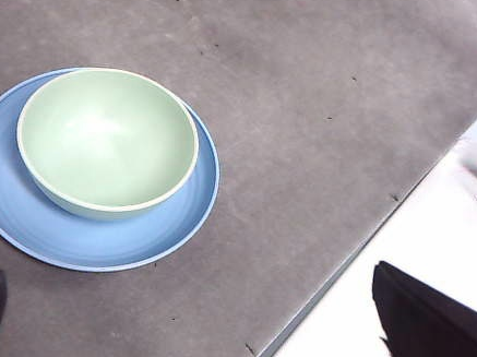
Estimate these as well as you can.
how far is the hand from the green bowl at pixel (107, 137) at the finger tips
13.0 inches

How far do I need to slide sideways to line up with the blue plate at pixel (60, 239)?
4.0 inches left

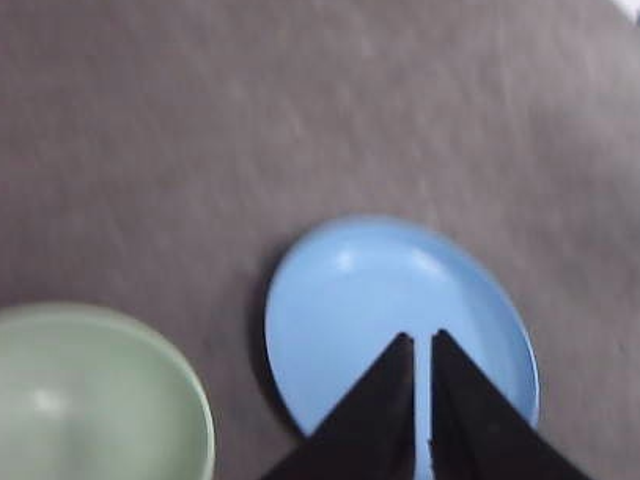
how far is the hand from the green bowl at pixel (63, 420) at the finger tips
12.7 inches

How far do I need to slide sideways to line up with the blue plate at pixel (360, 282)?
1.8 inches left

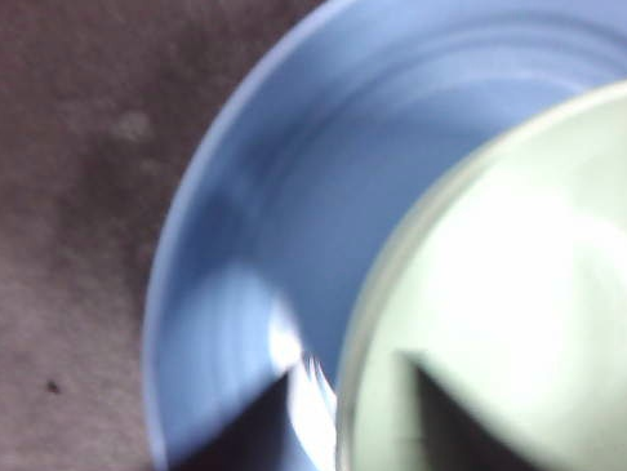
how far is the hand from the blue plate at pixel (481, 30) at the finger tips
3.9 inches

